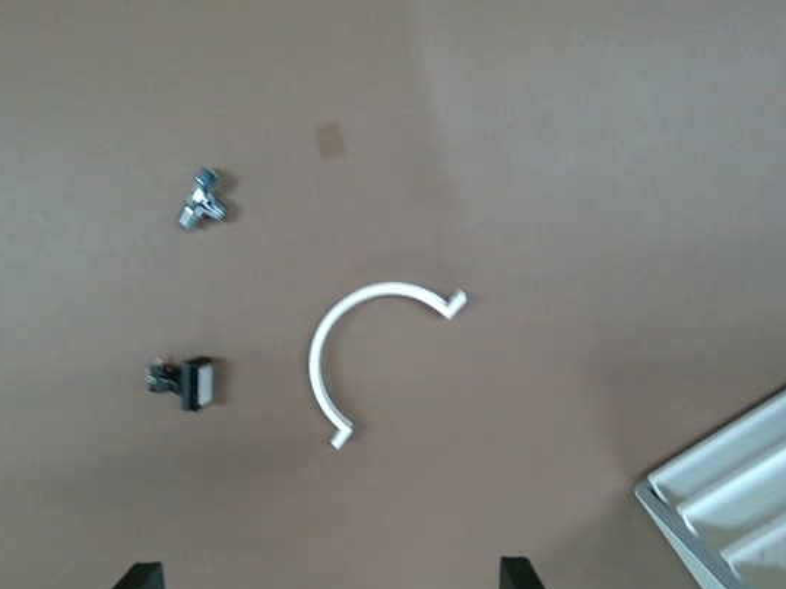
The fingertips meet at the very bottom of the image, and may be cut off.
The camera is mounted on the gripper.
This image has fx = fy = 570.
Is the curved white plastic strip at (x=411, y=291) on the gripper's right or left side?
I'd say right.
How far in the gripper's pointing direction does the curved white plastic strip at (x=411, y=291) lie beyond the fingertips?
38.7 centimetres more.
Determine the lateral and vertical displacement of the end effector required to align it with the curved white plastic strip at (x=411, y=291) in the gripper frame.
You'd move 4.8 centimetres right and 9.1 centimetres up.
